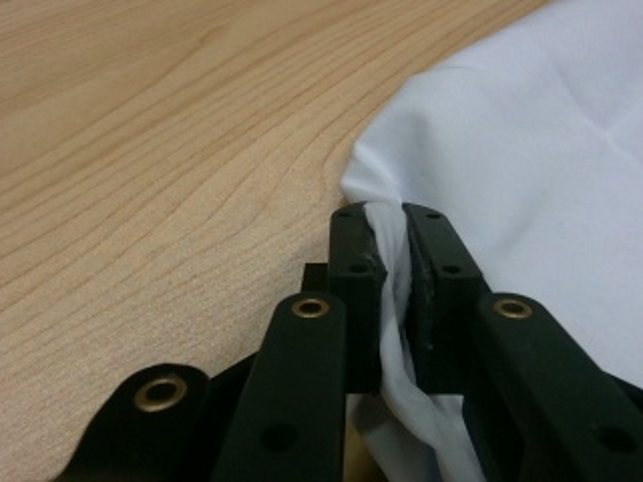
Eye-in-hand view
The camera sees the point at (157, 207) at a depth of 12.2 centimeters.
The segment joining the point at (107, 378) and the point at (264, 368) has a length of 5.6 centimeters.
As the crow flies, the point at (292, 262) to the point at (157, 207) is 4.0 centimeters.
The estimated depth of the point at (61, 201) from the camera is 12.2 centimeters.
